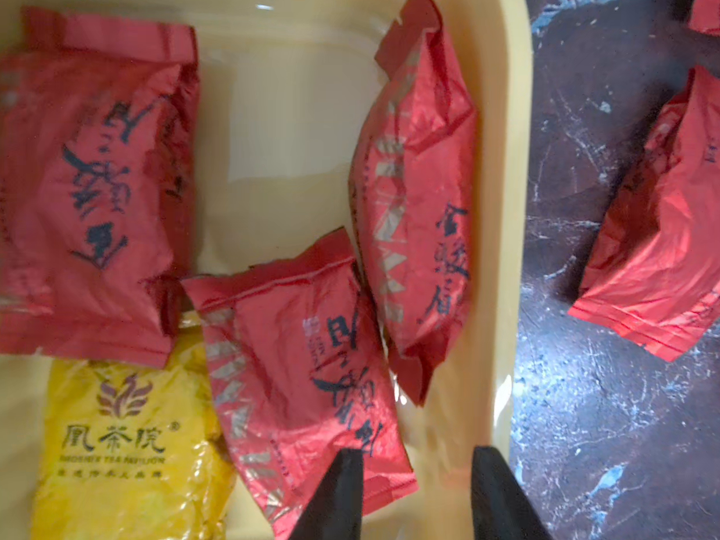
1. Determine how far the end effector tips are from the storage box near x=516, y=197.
Roughly 65 millimetres.
